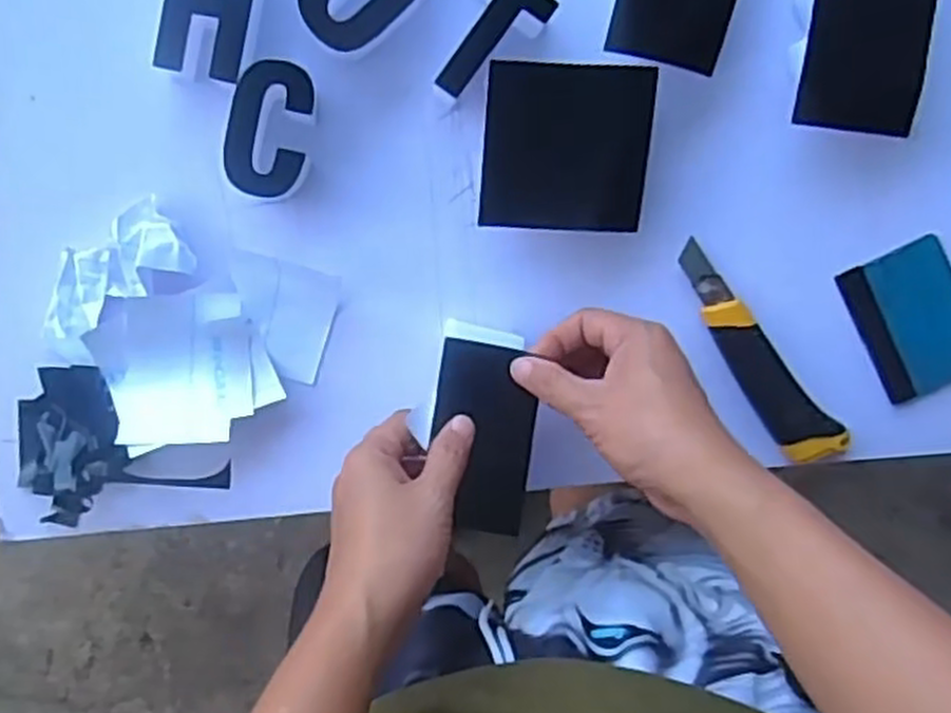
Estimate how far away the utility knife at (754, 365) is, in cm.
56.5
